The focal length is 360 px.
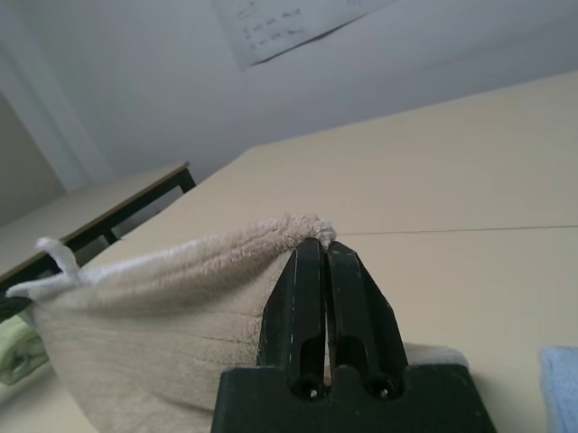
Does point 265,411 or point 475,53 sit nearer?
point 265,411

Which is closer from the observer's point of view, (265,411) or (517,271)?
(265,411)

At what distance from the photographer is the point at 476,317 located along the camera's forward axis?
0.284 m

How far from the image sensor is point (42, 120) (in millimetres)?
2372

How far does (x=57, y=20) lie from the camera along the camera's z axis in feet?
6.163

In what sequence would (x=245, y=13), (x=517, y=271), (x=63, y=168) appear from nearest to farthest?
(x=517, y=271) < (x=245, y=13) < (x=63, y=168)

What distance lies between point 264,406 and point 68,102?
2.670 m

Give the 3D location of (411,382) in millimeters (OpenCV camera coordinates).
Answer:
(24, 32, 67)

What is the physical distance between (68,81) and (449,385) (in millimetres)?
2590

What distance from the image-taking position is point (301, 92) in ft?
4.654

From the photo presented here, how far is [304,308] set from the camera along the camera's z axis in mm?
89

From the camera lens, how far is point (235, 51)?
1468 millimetres

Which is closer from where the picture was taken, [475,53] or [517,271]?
[517,271]

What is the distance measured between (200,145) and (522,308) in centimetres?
175.7

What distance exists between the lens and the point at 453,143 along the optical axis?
0.614 meters

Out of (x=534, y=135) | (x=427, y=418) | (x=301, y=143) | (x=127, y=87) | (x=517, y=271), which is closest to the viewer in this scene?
(x=427, y=418)

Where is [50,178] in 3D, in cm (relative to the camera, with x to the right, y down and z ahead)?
(-169.1, -28.7, 251.4)

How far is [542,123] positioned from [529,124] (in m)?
0.017

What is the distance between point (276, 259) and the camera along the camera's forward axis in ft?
0.518

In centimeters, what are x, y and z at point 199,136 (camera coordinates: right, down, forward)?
(-44.4, -42.0, 182.5)

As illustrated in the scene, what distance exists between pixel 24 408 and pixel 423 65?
4.222 ft

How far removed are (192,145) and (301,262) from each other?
1.885 metres

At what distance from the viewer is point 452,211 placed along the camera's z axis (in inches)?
16.96
